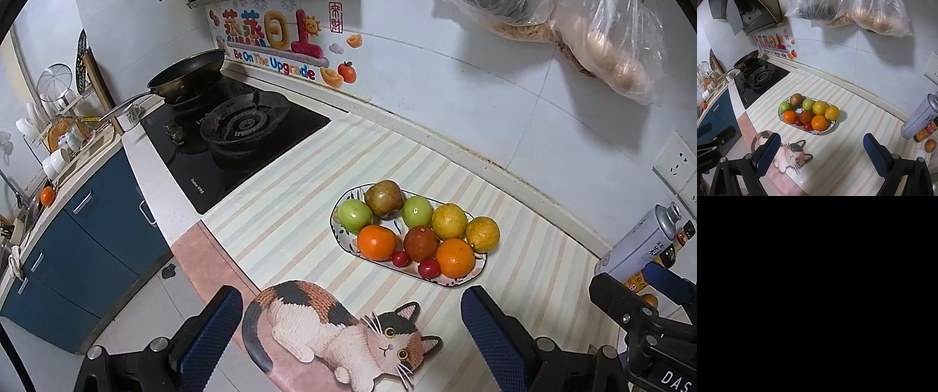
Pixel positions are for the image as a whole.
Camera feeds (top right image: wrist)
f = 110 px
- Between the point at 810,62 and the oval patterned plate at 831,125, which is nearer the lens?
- The oval patterned plate at 831,125
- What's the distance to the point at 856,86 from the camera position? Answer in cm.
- ~48.4cm
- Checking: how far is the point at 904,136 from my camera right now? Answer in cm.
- ~31.1cm
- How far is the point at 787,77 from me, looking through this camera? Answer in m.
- ~0.691m
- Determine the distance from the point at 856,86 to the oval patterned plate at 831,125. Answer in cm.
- ~23.0cm
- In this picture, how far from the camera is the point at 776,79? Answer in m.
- ~0.693m
